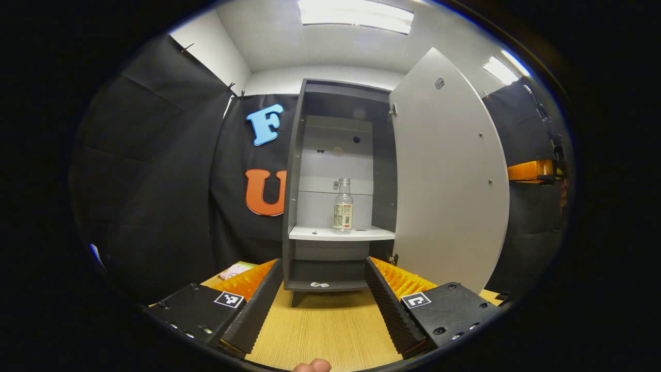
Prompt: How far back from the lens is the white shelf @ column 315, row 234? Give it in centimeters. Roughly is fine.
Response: 47 centimeters

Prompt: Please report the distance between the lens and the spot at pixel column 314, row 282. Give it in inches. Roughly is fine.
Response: 18 inches

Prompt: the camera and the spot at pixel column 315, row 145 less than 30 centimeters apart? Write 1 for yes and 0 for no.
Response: 0

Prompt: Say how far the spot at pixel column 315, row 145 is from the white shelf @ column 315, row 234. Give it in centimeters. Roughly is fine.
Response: 47 centimeters

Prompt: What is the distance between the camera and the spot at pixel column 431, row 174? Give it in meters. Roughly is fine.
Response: 0.33 meters

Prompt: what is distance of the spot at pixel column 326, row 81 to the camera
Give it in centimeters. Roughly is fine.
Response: 53 centimeters

